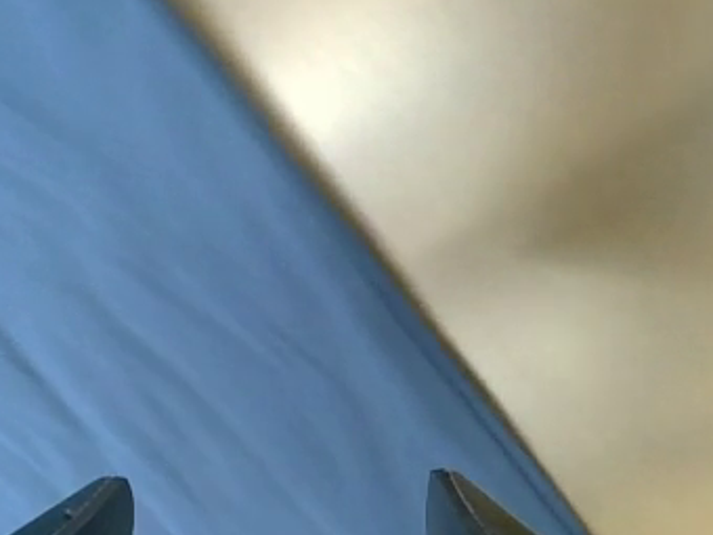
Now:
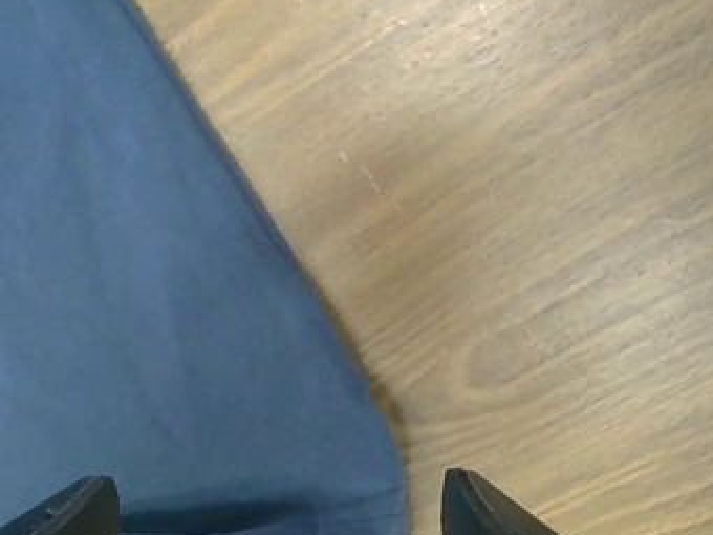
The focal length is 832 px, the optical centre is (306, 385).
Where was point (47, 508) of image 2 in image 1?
on the gripper
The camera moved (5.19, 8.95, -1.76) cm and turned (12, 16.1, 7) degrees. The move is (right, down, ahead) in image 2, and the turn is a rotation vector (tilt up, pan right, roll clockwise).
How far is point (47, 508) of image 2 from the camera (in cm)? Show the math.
Same point in image 1: it moves with the camera, so can't triangulate
Estimated depth ≈ 12.5 cm
